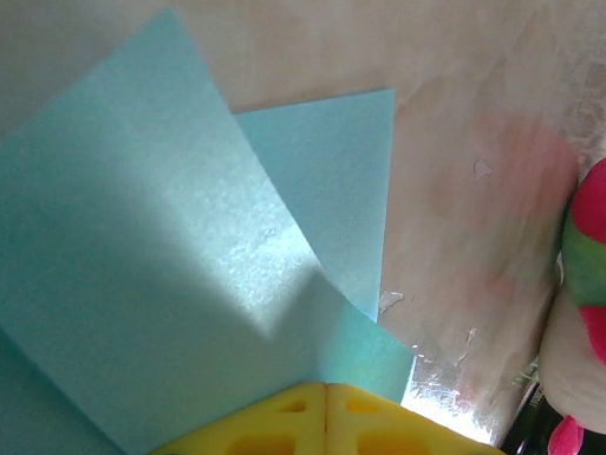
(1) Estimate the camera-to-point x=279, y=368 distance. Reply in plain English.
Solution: I'd say 83 millimeters.
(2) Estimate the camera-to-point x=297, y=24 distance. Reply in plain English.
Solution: I'd say 65 millimeters.
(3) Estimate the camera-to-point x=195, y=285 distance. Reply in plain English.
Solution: I'd say 64 millimeters.
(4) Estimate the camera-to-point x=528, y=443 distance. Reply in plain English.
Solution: I'd say 350 millimeters.
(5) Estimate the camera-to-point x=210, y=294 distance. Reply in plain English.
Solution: I'd say 66 millimeters.
